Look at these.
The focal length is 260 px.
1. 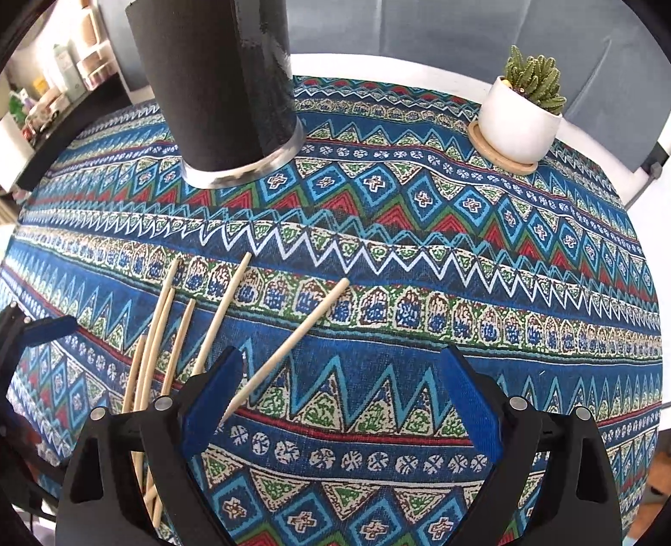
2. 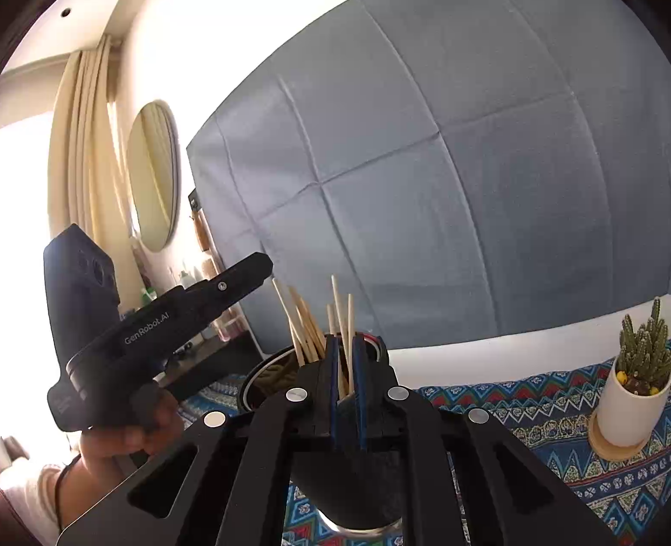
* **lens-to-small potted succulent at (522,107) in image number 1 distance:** 0.143 m
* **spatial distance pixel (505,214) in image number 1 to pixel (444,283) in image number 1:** 0.089 m
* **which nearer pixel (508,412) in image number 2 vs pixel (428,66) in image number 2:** pixel (508,412) in image number 2
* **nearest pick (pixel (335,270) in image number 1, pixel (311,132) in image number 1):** pixel (335,270) in image number 1
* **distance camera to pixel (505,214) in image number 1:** 0.172 m
